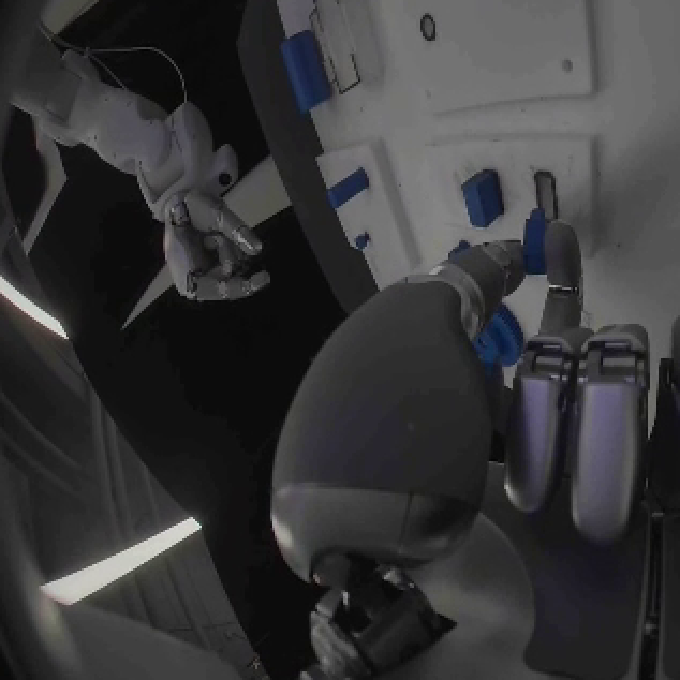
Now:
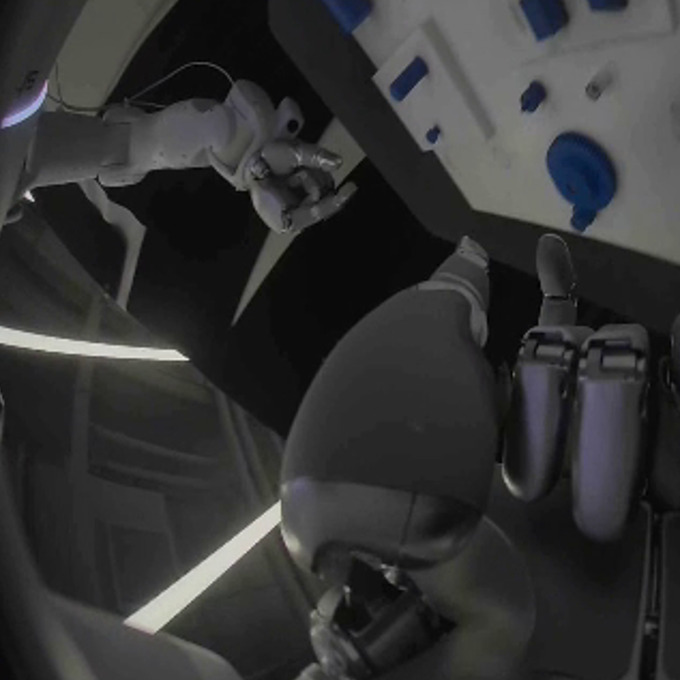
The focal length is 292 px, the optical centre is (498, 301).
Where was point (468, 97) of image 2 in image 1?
[401, 227]
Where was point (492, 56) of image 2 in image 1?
[430, 203]
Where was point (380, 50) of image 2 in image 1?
[331, 138]
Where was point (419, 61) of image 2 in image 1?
[363, 173]
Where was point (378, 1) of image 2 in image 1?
[338, 99]
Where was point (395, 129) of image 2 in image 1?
[329, 213]
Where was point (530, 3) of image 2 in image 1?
[471, 192]
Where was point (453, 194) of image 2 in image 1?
[371, 292]
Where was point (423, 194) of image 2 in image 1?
[343, 278]
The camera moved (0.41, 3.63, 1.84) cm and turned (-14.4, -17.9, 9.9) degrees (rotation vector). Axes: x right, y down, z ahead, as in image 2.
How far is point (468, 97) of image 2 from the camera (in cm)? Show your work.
Same point in image 1: (401, 227)
Lens distortion: too large to triangulate
Depth ≈ 23.9 cm
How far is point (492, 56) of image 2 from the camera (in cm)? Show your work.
Same point in image 1: (430, 203)
Lens distortion: too large to triangulate
Depth ≈ 19.5 cm
